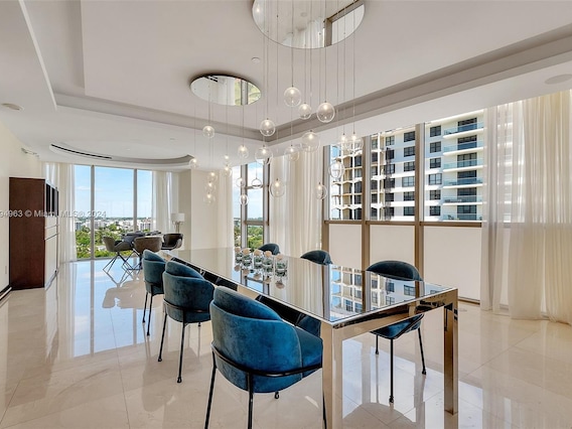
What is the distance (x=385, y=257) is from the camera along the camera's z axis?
559cm

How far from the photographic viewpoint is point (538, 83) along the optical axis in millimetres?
3027

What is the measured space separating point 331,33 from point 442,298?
2284 mm

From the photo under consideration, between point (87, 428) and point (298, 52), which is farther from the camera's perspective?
point (298, 52)

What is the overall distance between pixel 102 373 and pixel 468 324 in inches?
153

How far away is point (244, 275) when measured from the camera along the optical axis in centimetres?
260

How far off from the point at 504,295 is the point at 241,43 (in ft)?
15.0

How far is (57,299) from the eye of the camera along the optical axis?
15.6 feet

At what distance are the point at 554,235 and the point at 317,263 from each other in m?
2.97

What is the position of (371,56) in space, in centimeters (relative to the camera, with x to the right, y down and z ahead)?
(87, -160, 302)

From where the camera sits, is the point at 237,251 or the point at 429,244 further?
the point at 429,244

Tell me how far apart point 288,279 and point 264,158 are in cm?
166

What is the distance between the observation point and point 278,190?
3928 mm

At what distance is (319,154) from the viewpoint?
684 centimetres

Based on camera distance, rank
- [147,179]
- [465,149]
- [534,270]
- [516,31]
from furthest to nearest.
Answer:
[147,179] > [465,149] > [534,270] > [516,31]

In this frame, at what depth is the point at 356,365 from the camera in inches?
104

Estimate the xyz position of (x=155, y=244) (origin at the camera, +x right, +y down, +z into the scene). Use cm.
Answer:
(-292, 67, 691)

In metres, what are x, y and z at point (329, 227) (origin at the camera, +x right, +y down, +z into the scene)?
(1.00, 0.29, 6.75)

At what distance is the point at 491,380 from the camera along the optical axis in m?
2.34

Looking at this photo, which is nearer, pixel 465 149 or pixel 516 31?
pixel 516 31

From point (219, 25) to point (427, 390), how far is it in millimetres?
3386

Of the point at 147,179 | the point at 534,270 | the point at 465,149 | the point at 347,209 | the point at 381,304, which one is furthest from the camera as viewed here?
the point at 147,179

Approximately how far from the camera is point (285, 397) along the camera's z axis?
2223mm
